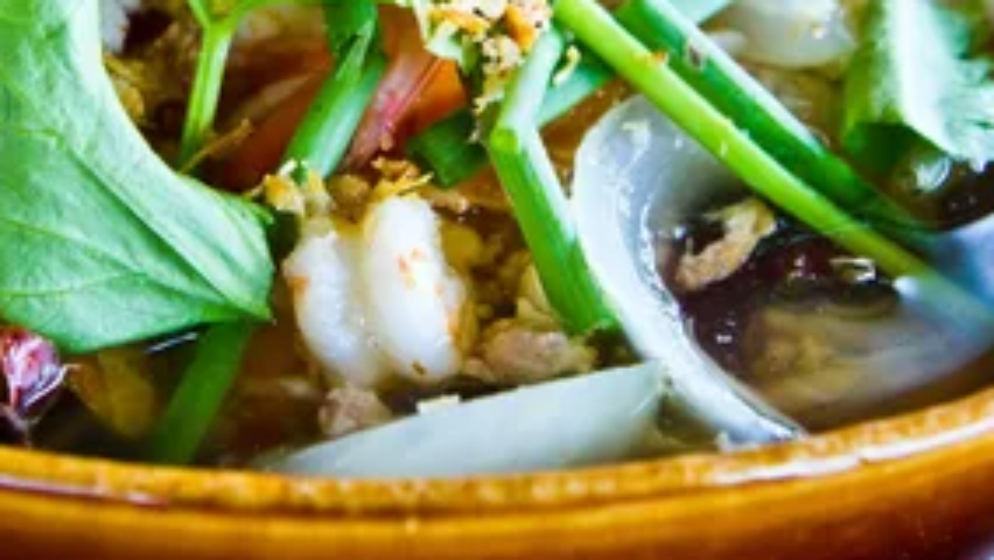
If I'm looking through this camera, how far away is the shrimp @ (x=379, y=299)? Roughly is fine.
About 29 centimeters

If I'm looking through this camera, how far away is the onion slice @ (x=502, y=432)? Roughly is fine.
About 28 centimeters

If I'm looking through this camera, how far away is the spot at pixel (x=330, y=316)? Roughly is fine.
About 29 centimeters

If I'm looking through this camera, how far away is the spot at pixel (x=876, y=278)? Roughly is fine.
About 31 centimeters

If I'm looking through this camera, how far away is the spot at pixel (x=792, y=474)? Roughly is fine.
About 26 centimeters

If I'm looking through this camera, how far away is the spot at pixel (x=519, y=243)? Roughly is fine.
About 30 centimeters

